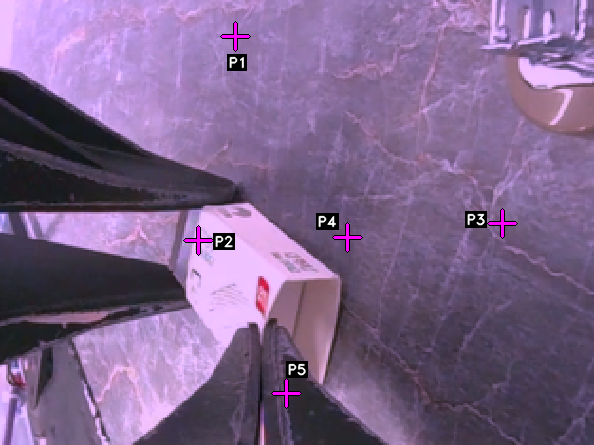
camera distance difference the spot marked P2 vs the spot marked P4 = 3.1 centimeters
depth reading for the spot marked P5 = 9.8 centimeters
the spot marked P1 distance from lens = 20.4 centimeters
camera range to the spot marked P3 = 11.3 centimeters
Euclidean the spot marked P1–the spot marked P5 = 13.6 centimeters
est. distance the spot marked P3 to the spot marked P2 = 9.3 centimeters
